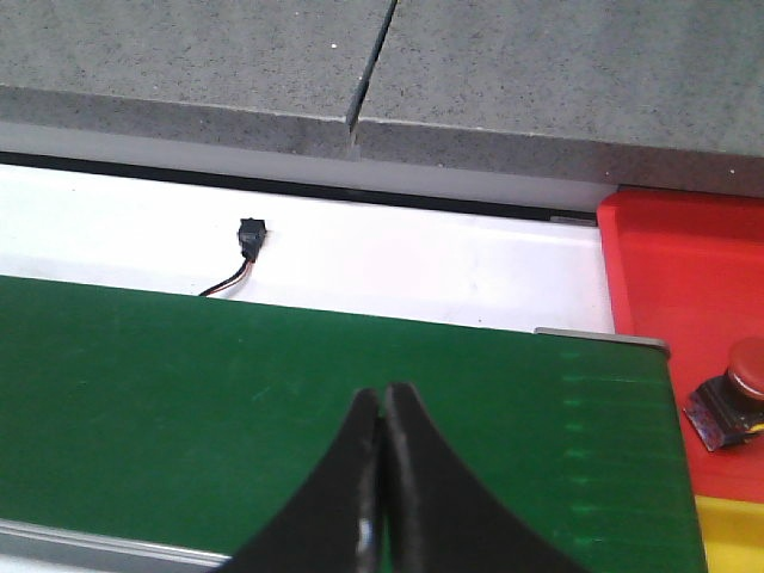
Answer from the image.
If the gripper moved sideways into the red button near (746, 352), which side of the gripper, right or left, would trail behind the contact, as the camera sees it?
left

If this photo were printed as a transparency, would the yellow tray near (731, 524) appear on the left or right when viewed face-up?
right

